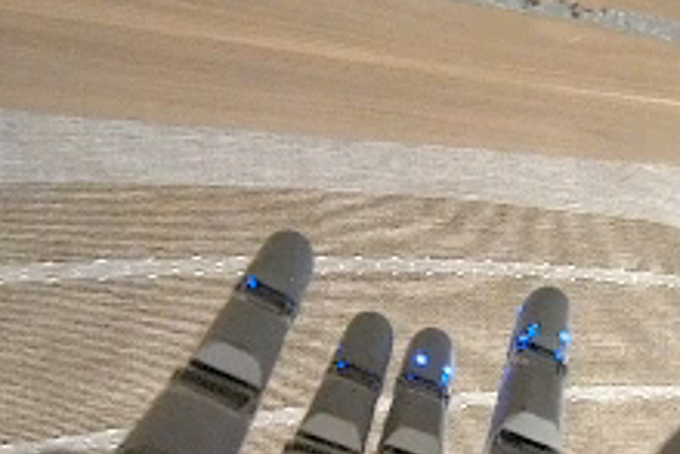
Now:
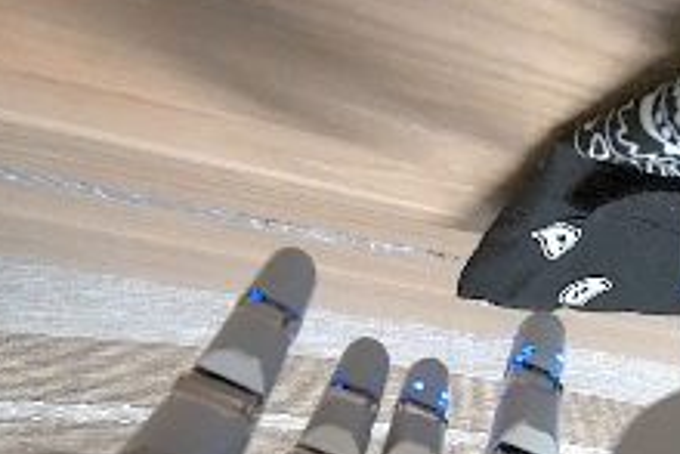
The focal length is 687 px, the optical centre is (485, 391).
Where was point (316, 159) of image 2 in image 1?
out of view
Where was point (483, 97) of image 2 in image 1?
out of view
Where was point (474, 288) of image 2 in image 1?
out of view
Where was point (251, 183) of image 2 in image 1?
out of view
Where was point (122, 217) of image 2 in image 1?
out of view
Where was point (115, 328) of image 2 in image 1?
out of view
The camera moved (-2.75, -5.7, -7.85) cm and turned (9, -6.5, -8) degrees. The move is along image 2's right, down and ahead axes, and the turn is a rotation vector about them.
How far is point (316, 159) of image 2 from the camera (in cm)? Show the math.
In image 1: out of view, so can't triangulate
Estimated depth ≈ 23.8 cm
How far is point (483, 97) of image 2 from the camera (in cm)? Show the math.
In image 1: out of view, so can't triangulate
Estimated depth ≈ 17.8 cm
